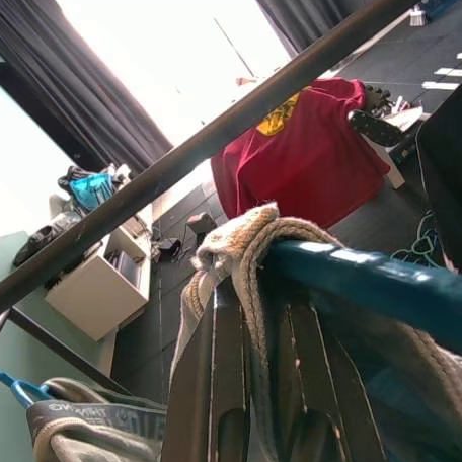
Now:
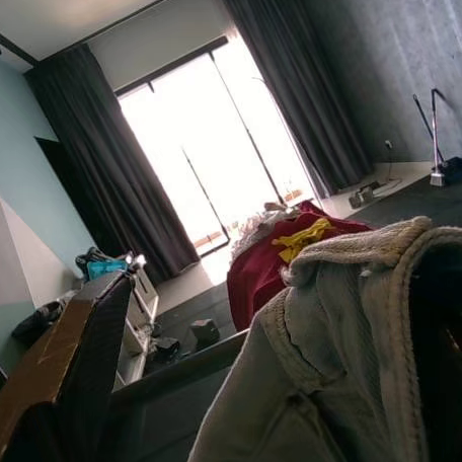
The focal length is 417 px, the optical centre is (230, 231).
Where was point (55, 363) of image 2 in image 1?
on the gripper
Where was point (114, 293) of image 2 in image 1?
on the gripper
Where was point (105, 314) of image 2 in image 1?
on the gripper
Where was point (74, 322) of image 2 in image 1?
on the gripper
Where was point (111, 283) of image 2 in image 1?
on the gripper
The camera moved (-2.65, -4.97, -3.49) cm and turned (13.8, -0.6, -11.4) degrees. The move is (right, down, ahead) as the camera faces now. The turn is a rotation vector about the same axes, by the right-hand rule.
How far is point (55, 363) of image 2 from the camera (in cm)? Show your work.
Match in image 1: it moves with the camera, so can't triangulate
Estimated depth ≈ 6.9 cm
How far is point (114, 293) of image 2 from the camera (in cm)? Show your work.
Match in image 1: it moves with the camera, so can't triangulate
Estimated depth ≈ 9.2 cm
